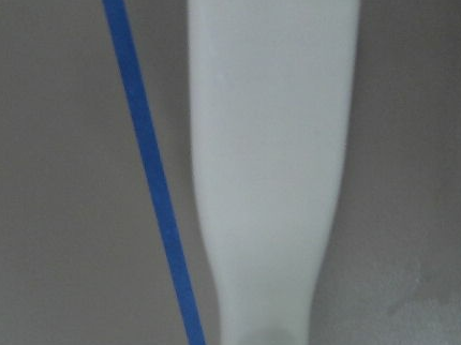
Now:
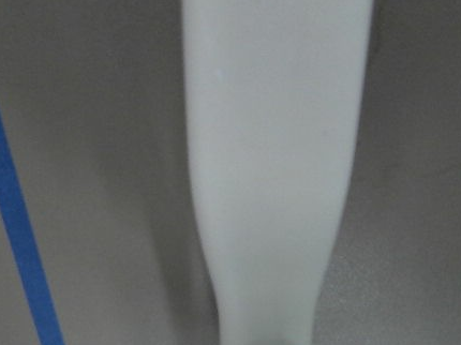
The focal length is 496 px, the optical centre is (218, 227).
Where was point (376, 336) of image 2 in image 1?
out of view
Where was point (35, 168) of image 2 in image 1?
[210, 312]
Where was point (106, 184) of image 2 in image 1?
hidden
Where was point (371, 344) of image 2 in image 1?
out of view
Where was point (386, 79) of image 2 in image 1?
[440, 261]
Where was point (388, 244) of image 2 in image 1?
out of view
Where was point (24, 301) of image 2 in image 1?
out of view
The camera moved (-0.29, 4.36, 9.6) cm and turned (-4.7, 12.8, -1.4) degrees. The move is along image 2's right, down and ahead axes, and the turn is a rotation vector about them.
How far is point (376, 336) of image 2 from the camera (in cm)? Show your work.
Match in image 1: out of view, so can't triangulate
Depth: about 19.9 cm
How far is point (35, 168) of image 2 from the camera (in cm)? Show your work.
Match in image 1: (210, 312)
Lens distortion: small
Without the rotation = (210, 312) rotated by (4.7, -12.8, 1.4) degrees = (96, 271)
Shift in y = 271 - 168 = 103 px
Pixels from centre = 271 - 227 = 44 px
Depth = (focal length * move down - pixels from centre * move ahead) / shift = (496 * 4.36 - 44 * 9.6) / 103 = (2162.56 - 422.4) / 103 = 1740.16 / 103 = 16.9 cm
